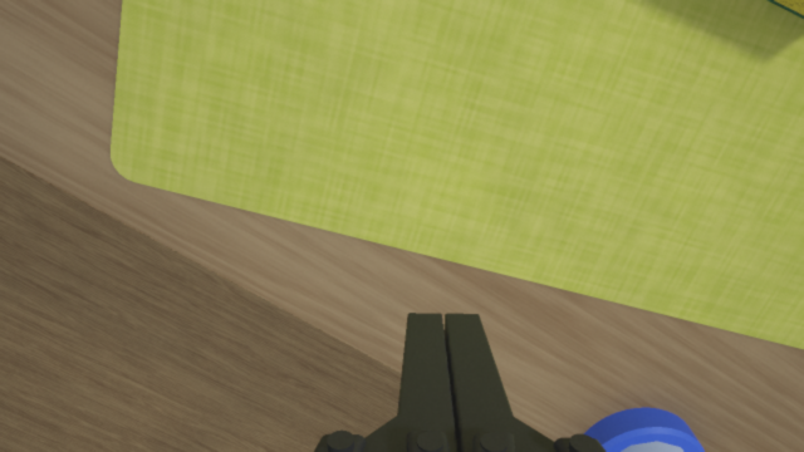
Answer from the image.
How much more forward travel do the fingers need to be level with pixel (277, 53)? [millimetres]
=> 179 millimetres
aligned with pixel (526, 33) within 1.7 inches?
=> no
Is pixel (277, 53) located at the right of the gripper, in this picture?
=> no
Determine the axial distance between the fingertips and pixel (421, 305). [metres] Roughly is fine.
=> 0.19 metres
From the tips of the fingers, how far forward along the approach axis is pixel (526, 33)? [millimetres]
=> 182 millimetres
